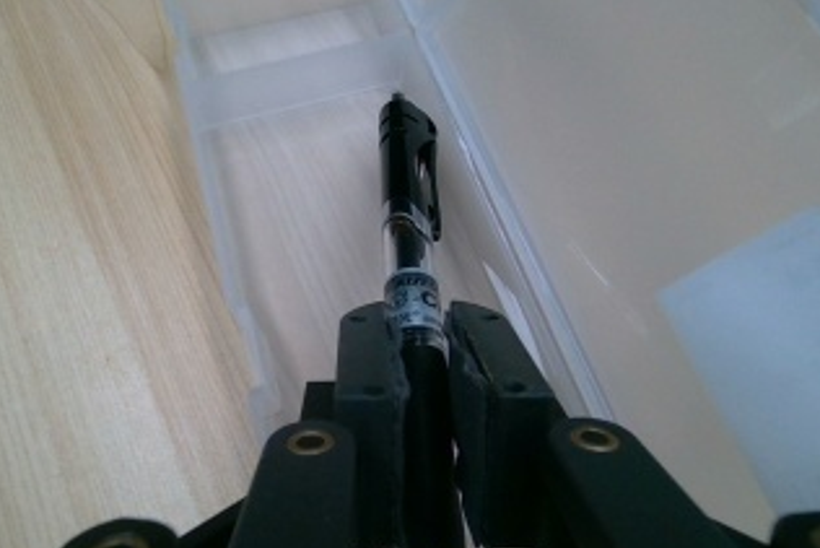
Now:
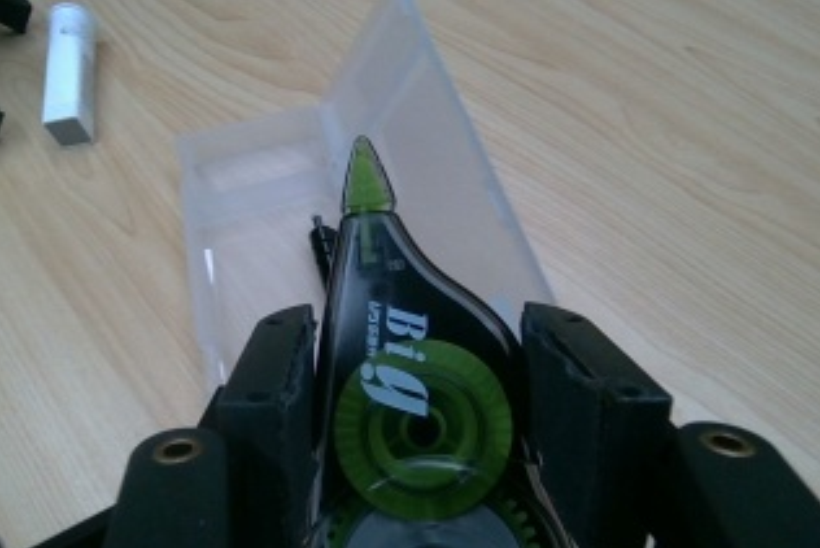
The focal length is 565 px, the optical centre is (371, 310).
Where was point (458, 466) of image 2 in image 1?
moved
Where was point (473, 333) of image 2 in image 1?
moved
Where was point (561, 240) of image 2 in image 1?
[786, 212]
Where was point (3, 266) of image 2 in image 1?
out of view
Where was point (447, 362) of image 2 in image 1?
moved
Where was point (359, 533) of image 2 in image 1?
moved
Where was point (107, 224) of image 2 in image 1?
[130, 54]
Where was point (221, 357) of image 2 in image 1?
[253, 273]
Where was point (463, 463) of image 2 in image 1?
moved
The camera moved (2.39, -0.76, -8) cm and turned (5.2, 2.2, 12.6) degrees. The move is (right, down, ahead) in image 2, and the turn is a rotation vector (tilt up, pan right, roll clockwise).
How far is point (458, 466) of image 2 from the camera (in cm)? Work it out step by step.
Same point in image 1: it moved, so can't triangulate
Estimated depth ≈ 8.8 cm
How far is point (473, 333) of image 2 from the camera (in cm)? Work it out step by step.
Same point in image 1: it moved, so can't triangulate
Estimated depth ≈ 9.4 cm
